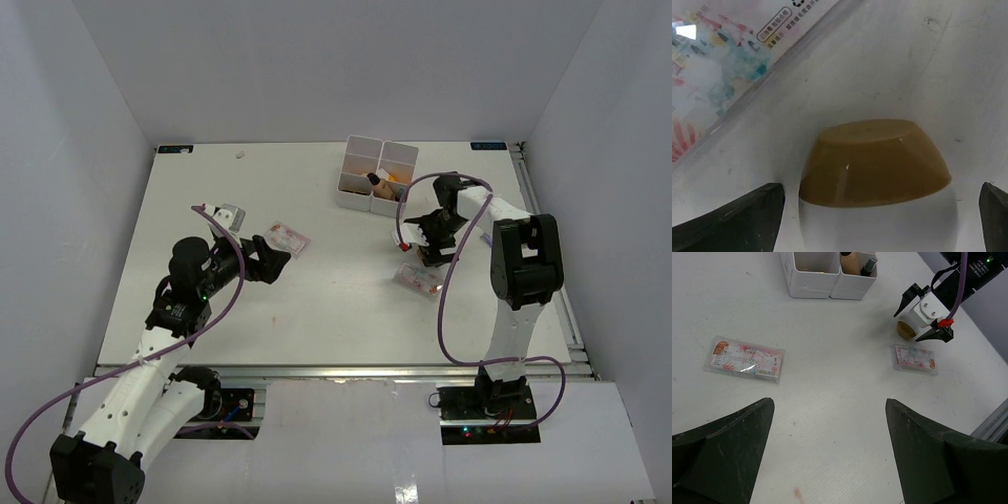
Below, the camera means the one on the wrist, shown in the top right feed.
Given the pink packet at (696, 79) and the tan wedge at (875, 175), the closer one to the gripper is the tan wedge.
